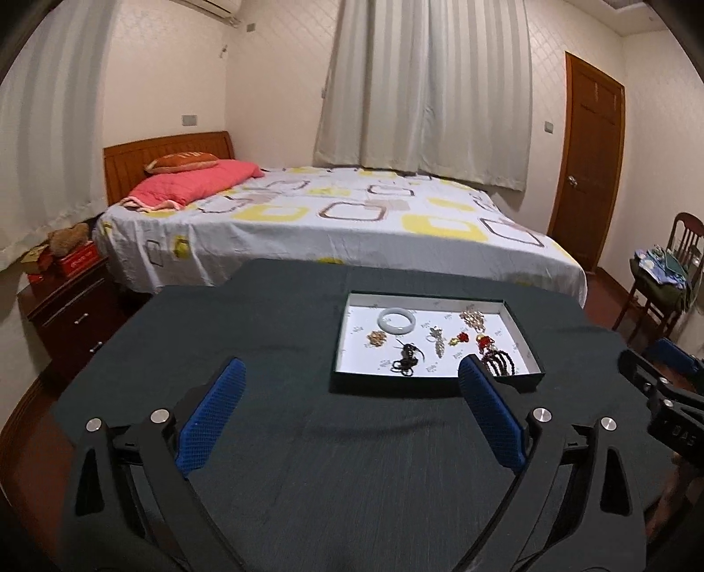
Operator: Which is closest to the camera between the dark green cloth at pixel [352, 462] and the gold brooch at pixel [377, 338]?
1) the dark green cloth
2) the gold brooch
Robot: 1) the dark green cloth
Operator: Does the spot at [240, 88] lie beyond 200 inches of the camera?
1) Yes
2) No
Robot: 2) No
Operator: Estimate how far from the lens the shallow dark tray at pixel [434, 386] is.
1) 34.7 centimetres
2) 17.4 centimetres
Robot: 1) 34.7 centimetres
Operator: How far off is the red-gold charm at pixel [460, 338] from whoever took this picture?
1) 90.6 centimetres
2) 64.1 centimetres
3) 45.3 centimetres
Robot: 3) 45.3 centimetres
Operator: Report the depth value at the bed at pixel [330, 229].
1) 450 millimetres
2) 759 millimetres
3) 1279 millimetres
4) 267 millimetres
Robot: 2) 759 millimetres
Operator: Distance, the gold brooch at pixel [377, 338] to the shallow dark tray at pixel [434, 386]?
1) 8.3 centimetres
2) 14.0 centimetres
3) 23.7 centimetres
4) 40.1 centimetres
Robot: 2) 14.0 centimetres
